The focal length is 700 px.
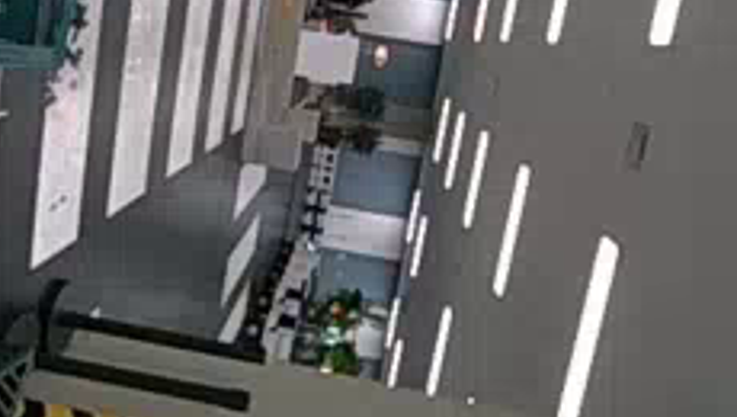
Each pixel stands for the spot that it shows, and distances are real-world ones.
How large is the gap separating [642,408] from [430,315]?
21.720 ft

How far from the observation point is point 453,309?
8.854 meters

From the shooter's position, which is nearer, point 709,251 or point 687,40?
point 709,251

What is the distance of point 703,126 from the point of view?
3442 millimetres

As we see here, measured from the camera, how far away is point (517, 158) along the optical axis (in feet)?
23.009

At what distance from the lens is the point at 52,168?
2.498 metres

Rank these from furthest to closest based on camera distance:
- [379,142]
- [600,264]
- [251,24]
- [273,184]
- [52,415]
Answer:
[379,142] > [273,184] > [251,24] > [600,264] > [52,415]

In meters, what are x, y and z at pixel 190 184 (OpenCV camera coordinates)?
(-1.250, -0.169, 4.777)

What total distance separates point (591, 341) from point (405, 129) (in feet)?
30.924

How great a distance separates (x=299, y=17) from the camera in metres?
7.416

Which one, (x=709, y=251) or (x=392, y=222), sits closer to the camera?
(x=709, y=251)

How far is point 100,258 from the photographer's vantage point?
127.20 inches

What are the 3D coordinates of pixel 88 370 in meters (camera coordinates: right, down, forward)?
(-0.983, 0.568, 2.398)

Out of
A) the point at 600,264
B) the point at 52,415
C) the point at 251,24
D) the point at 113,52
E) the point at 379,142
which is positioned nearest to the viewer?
the point at 52,415

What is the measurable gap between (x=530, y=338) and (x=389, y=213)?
818.3cm

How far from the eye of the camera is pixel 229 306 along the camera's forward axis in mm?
7512

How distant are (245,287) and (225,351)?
5.781m

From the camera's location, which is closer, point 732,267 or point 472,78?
point 732,267

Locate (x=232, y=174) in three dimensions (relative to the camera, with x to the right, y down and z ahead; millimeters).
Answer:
(-1272, -315, 6370)

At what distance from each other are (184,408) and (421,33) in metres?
11.556

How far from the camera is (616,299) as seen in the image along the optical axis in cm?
411.1

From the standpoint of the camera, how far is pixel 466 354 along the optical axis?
302.33 inches

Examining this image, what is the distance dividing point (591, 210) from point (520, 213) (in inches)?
70.00
